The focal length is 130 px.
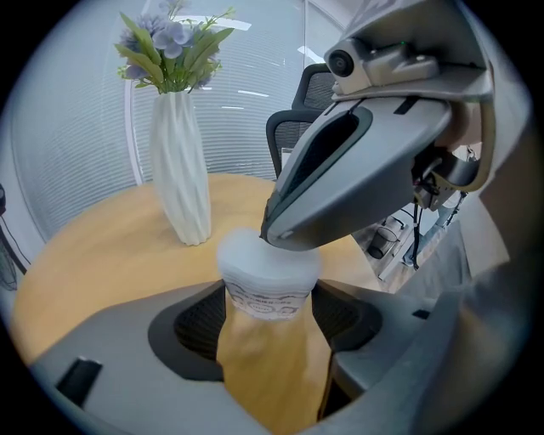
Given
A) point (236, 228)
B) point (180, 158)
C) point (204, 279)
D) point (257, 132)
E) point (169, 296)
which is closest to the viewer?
point (169, 296)

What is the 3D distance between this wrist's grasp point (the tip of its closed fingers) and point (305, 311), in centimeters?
5.3

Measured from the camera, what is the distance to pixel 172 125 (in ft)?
0.319

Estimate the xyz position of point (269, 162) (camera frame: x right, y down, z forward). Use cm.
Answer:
(-2.1, -39.5, 88.4)

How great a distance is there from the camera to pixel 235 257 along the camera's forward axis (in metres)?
0.061

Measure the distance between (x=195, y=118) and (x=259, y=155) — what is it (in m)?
0.768

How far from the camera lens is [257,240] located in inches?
2.75

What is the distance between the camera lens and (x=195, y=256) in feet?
0.549

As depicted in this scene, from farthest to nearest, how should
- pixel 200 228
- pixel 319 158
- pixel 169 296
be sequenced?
pixel 200 228 → pixel 319 158 → pixel 169 296

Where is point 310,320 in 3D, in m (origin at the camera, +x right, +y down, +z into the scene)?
(0.039, 0.105, 0.106)

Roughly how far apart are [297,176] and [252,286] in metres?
0.078

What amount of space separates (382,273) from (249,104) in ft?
5.933

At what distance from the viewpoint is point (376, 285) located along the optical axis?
13.7cm

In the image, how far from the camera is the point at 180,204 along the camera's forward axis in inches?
5.43

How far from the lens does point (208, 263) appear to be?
0.523 ft

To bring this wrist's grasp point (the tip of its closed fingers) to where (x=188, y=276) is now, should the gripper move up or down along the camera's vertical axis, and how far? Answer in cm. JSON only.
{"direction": "down", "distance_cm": 2.2}

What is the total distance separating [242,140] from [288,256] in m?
0.845

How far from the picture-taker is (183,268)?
0.482ft

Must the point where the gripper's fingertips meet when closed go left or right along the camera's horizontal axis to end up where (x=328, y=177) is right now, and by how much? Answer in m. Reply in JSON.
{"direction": "right", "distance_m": 0.020}

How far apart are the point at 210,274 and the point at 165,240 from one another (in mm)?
124

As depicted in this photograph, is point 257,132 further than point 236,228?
Yes

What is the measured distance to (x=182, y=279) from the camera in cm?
13.2

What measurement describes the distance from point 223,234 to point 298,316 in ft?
0.560

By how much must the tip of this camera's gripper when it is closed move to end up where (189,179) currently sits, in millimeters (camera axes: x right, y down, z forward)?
(-105, -98, 22)

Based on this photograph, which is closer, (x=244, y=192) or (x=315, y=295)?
(x=315, y=295)

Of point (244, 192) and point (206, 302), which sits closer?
point (206, 302)

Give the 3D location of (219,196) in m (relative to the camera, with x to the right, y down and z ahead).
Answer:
(-0.154, -0.061, 0.359)
